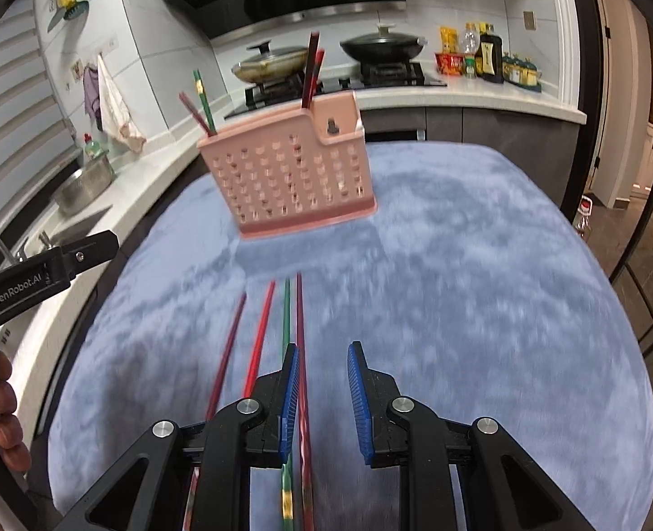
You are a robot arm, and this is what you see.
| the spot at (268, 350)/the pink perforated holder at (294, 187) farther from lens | The pink perforated holder at (294, 187). |
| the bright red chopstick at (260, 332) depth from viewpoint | 10 inches. |
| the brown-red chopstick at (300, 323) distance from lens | 10 inches. |
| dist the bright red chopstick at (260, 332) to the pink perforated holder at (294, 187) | 7 inches. |
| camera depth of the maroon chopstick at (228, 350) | 9 inches. |
